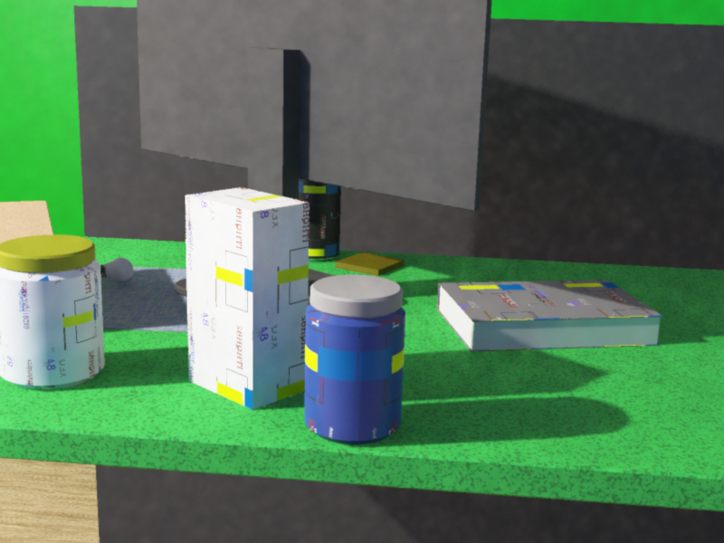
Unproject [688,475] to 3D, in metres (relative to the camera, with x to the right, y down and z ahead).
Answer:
(0.241, 0.151, 0.708)

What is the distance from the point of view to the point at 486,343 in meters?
0.954

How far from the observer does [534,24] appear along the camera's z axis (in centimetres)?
143.9

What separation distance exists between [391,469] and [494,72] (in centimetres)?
88.0

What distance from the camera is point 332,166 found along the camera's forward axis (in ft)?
3.346

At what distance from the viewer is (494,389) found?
0.857m

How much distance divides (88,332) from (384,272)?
18.81 inches

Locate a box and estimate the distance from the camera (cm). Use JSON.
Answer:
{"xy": [247, 294], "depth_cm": 77.5}

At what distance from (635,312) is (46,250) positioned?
0.579 m

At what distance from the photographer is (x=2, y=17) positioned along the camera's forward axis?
163.62 inches

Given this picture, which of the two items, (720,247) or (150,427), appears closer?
(150,427)

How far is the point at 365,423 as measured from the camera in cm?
73.0

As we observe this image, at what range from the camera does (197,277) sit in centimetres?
81.9

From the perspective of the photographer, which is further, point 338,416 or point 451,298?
point 451,298

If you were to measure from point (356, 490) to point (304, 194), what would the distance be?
25.22 inches

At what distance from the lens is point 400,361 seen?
0.740m

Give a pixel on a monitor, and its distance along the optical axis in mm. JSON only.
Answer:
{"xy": [321, 93], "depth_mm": 1011}

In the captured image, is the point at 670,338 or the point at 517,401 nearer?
the point at 517,401

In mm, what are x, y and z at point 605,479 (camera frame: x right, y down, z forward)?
(182, 155, 714)
